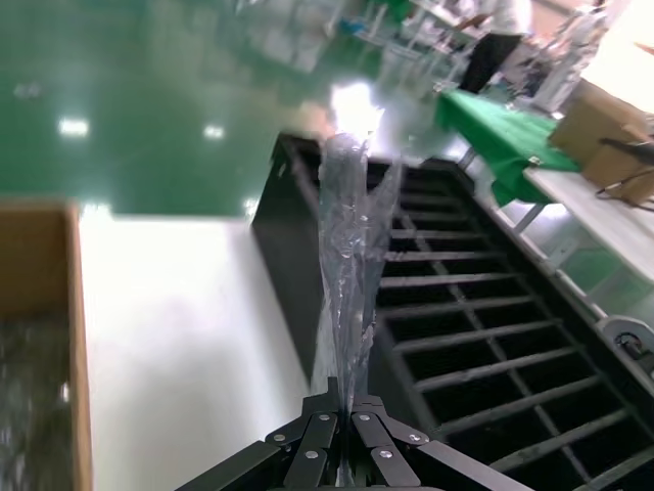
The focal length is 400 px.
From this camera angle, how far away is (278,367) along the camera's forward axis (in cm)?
45.2

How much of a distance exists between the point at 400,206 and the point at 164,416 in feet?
1.287

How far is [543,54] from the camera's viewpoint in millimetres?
5273

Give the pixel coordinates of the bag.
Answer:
(346,276)

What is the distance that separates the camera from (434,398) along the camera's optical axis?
1.206ft

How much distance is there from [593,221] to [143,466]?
1538 millimetres

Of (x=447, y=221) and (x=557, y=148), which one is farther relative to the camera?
(x=557, y=148)

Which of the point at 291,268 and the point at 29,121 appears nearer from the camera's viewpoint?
the point at 291,268

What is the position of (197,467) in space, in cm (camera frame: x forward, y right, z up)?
(34.9, -11.1, -19.7)

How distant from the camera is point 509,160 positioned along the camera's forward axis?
1.536m

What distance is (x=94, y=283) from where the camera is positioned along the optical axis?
43.6 cm

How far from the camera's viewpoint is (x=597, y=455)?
411 millimetres

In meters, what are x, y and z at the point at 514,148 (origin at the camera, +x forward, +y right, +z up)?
(1.535, 0.732, 0.364)

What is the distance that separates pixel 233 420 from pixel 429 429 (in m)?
0.195

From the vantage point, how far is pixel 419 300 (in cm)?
46.5

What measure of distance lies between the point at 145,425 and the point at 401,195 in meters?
0.428

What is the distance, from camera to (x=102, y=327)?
15.96 inches

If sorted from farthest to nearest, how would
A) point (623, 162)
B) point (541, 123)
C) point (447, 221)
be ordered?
point (541, 123) > point (623, 162) > point (447, 221)
